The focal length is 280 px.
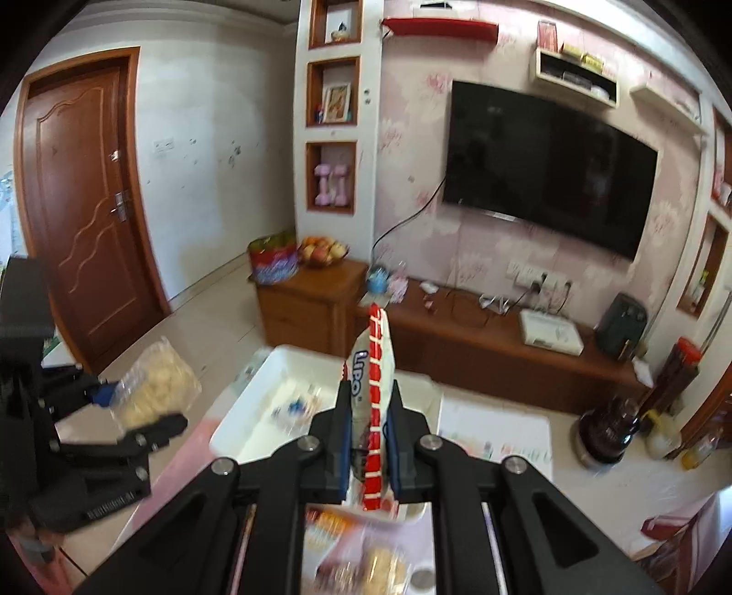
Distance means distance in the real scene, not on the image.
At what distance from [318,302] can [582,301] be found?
141.1 centimetres

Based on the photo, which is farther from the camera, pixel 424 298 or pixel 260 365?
pixel 424 298

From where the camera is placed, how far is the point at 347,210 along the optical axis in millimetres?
1387

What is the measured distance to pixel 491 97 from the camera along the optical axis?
2.829 ft

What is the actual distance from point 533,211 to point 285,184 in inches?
100.92

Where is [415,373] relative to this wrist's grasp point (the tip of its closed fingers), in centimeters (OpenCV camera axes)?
(24.8, 26.6, 128.9)

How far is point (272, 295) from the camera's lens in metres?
1.31

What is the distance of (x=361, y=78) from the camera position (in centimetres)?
96.5

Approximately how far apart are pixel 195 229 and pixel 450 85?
2068mm

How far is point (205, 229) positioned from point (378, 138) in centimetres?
163.1

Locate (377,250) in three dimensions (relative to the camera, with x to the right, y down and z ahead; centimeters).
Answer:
(6.0, -36.9, 156.9)

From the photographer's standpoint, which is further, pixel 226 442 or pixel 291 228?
pixel 291 228

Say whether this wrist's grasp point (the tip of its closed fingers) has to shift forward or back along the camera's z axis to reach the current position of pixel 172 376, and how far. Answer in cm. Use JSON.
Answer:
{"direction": "forward", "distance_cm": 2.0}

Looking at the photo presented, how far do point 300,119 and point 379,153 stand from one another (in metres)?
0.46

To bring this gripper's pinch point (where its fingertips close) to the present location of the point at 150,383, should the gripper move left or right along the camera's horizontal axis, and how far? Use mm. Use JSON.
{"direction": "left", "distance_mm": 145}

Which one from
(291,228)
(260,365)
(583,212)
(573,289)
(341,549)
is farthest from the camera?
(291,228)

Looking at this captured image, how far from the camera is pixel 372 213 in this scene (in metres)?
1.35

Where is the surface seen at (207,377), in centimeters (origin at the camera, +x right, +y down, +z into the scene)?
(-89.7, 34.9, 137.0)

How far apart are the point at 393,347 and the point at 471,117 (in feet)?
3.83

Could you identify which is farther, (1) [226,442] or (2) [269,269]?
(2) [269,269]

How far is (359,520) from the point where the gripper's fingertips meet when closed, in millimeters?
336

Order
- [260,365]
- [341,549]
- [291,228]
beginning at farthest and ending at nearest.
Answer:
[291,228] → [260,365] → [341,549]

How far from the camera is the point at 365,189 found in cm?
129.0

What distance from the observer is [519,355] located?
1.11 m

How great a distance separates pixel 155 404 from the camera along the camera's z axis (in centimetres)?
13.9

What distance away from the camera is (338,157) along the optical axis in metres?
1.32

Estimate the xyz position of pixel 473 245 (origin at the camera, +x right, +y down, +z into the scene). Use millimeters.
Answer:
(549, -362, 1338)
